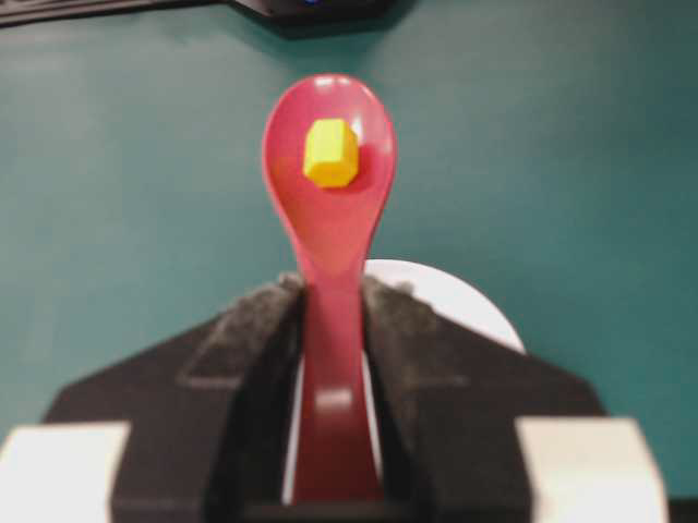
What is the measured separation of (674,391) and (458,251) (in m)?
0.16

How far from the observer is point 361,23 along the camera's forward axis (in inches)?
24.54

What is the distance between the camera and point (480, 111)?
0.55 m

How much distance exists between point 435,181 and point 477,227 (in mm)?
50

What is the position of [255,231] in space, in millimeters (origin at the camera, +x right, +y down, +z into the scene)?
(-62, -28, 497)

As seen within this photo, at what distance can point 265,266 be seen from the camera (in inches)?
18.88

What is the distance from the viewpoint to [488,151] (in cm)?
52.6

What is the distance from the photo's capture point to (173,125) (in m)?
0.56

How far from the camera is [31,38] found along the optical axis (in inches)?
25.28

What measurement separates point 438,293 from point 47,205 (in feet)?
1.01

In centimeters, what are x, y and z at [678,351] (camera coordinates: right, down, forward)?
(20.0, 4.8, 42.4)

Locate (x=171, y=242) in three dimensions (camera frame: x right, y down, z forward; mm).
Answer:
(-121, -21, 497)

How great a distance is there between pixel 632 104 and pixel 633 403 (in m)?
0.25

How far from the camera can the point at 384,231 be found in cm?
49.0

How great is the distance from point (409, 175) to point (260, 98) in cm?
14.8

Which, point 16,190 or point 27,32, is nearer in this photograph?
point 16,190

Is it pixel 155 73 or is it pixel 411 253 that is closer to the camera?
pixel 411 253

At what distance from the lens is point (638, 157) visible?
0.51 meters

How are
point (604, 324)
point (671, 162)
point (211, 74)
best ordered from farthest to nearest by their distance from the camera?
point (211, 74) → point (671, 162) → point (604, 324)

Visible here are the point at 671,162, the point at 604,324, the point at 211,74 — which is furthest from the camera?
the point at 211,74

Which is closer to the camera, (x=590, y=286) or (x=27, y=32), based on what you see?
(x=590, y=286)

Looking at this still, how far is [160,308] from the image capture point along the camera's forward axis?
18.33 inches

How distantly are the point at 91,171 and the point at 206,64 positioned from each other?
5.54 inches
